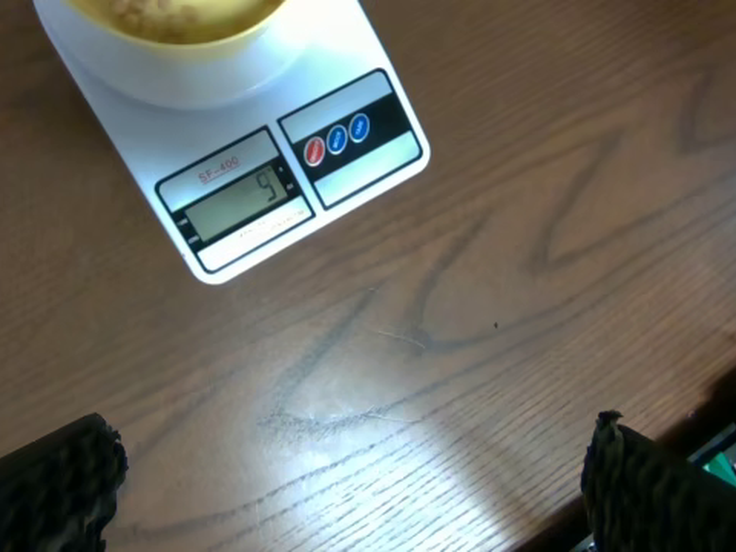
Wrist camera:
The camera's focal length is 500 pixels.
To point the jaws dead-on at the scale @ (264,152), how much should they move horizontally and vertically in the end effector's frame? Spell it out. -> Left by five centimetres and up by one centimetre
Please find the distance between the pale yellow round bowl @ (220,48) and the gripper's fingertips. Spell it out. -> Eighteen centimetres
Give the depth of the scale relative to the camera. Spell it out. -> Twenty-seven centimetres
